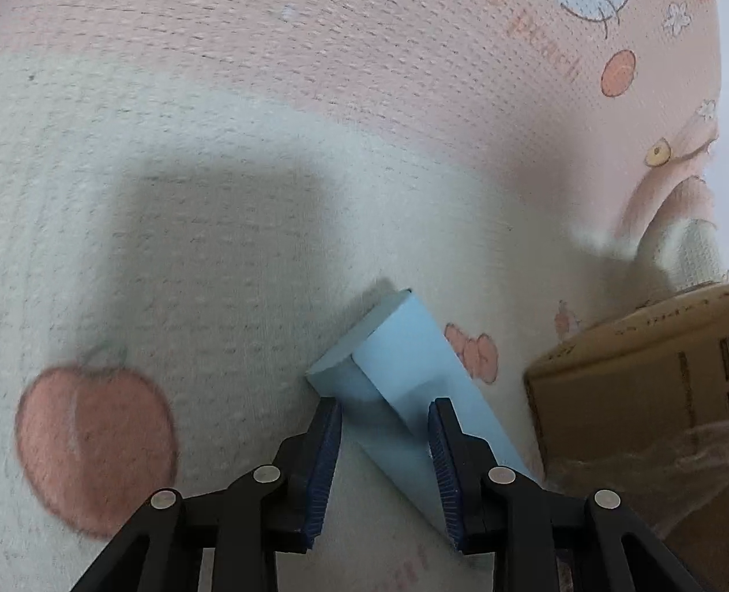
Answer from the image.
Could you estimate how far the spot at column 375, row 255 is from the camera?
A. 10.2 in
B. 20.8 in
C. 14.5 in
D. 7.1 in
D
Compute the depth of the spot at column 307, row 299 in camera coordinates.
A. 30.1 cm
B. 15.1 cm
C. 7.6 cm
B
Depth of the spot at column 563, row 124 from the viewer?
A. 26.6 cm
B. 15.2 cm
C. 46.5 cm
A
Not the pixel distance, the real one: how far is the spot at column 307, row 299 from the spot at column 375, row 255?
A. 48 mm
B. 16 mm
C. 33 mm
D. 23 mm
A
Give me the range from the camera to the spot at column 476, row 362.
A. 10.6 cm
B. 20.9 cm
B
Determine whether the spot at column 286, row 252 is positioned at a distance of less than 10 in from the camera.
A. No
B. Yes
B
